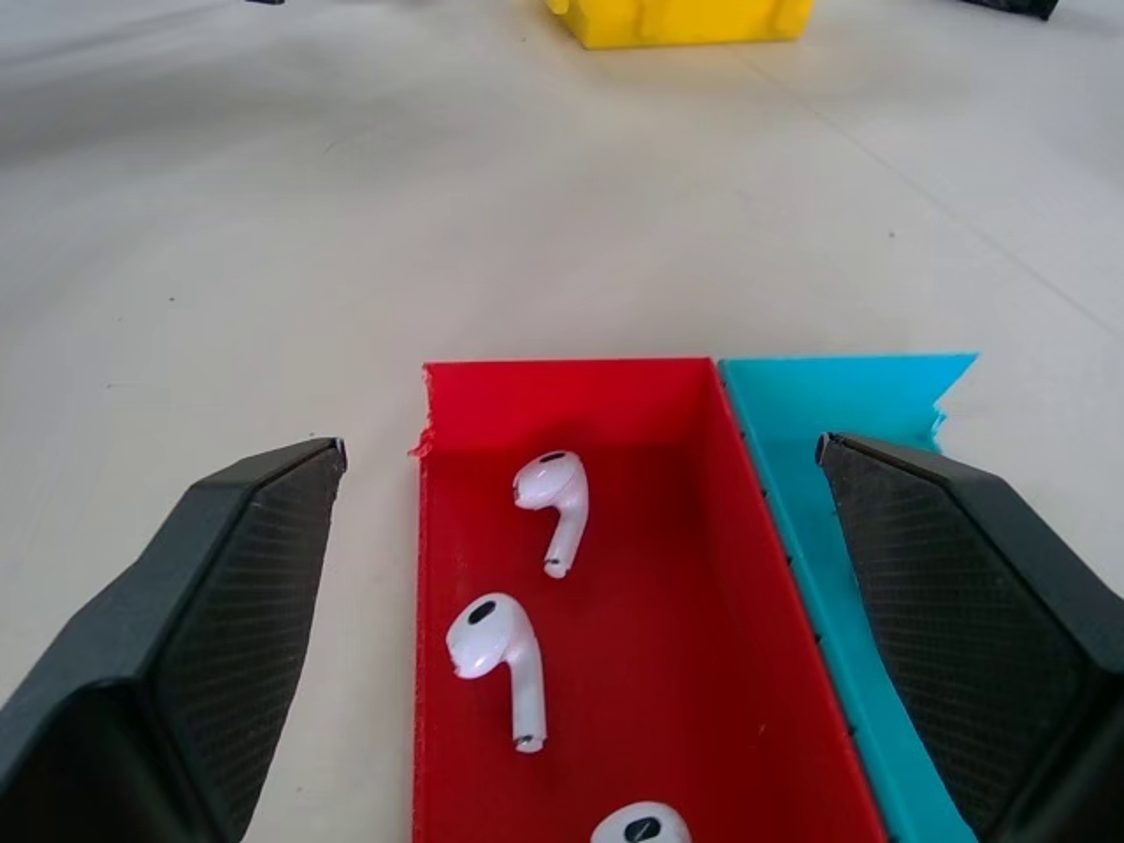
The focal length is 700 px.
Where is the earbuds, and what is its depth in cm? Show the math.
Pixel: (555, 503)
Opposite edges: (538, 459), (577, 547)
Span in pixels = sqrt((577 - 538)^2 + (547 - 459)^2) = 96 px
Physical span: about 2.6 cm
Distance from the camera = focal length * physical span / span in pixels = 700 * 2.6 / 96 = 19.0 cm
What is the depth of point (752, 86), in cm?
39.3
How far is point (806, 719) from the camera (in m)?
0.14
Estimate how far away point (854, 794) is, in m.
0.12
